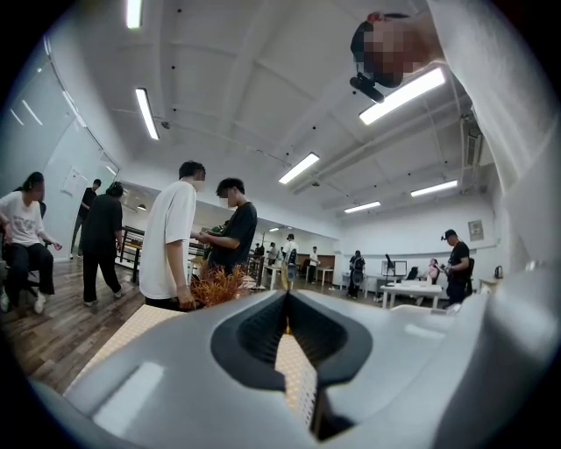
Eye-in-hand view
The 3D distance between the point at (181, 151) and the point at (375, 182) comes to 562 cm.
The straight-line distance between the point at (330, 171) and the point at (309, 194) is 148 cm.
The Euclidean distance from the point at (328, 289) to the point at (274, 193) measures 375 cm.
